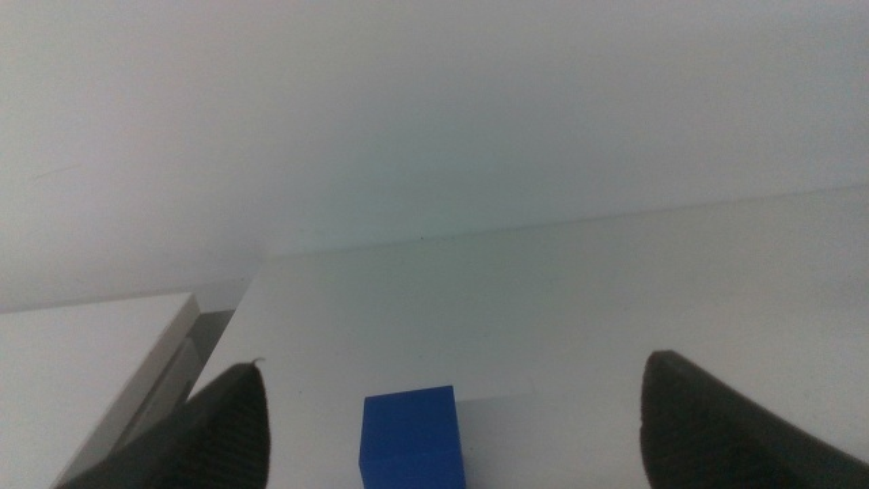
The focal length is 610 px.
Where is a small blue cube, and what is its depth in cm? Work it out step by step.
Position in the image: (409, 447)
Endpoints: (360, 449), (458, 436)
Apparent size = √((458 − 360)² + (449 − 436)²) = 99 px
Actual size ≈ 5.0 cm
Depth = focal length × actual size ÷ apparent size = 610 × 5.0 ÷ 99 = 30.8 cm
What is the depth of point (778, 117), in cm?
59.5
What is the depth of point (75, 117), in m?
0.588
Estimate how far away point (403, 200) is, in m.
0.629
